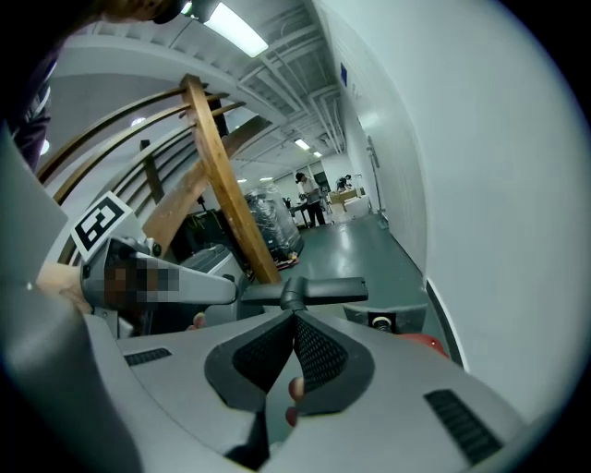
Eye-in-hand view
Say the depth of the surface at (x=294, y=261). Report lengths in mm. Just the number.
1828
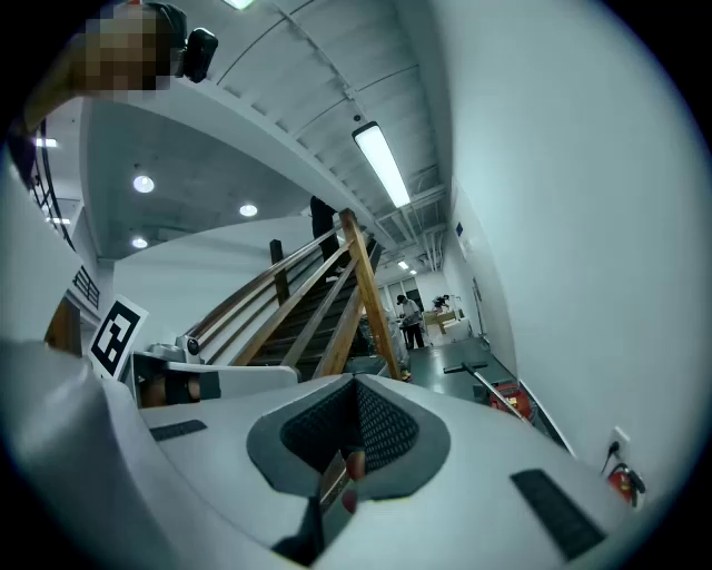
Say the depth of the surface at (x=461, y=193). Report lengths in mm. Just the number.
1437
